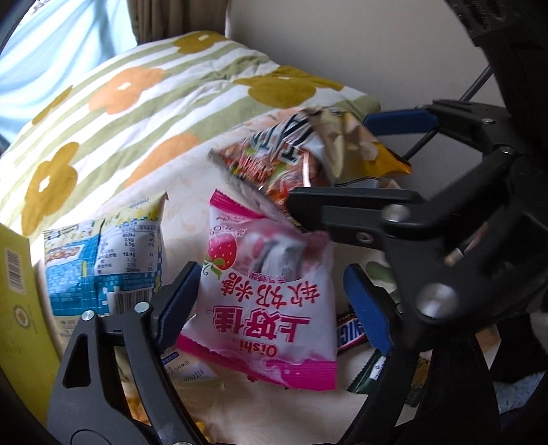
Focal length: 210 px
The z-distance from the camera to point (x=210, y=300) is 10.0cm.
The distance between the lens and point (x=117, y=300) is 7.6cm.
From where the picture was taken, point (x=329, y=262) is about 11.6cm away.
